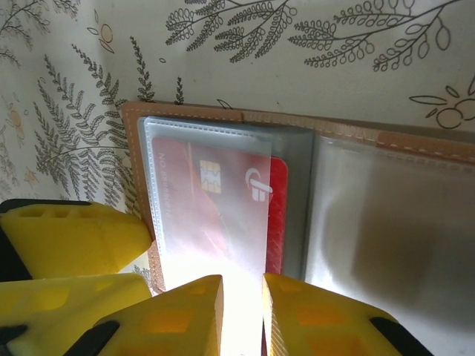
Query: If the end effector should aim straight at the card holder at (388, 244), what in-plane move is needed (millimeters)?
Result: 39mm to the right, then 23mm up.
Query: the depth at the card holder at (388, 244) (millimeters)?
Result: Approx. 77mm.
